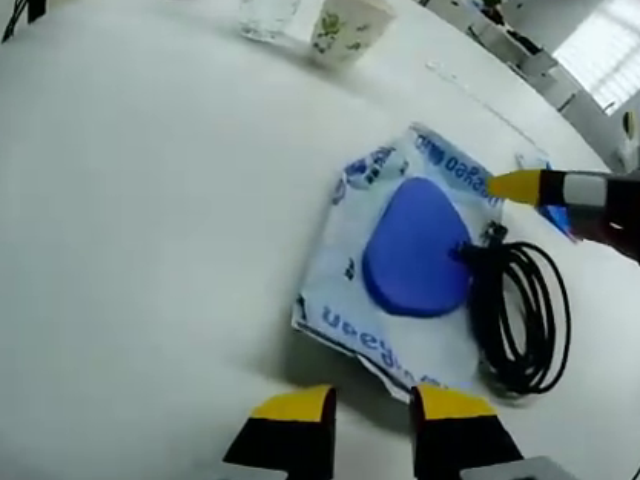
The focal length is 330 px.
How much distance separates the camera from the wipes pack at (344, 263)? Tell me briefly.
The wipes pack at (344, 263) sits 165 millimetres from the camera.

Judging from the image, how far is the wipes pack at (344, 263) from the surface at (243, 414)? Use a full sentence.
In the real scene, the wipes pack at (344, 263) and the surface at (243, 414) are separated by 89 millimetres, point to point.

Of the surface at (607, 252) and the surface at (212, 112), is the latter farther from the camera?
no

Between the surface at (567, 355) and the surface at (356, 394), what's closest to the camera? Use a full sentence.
The surface at (567, 355) and the surface at (356, 394) differ in depth, and the closer of them is the surface at (356, 394).

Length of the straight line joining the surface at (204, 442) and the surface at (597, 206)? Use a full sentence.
The Euclidean distance from the surface at (204, 442) to the surface at (597, 206) measures 268 millimetres.

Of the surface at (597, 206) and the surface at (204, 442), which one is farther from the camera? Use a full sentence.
Comparing how far the surface at (204, 442) and the surface at (597, 206) are from the camera, the farther is the surface at (597, 206).

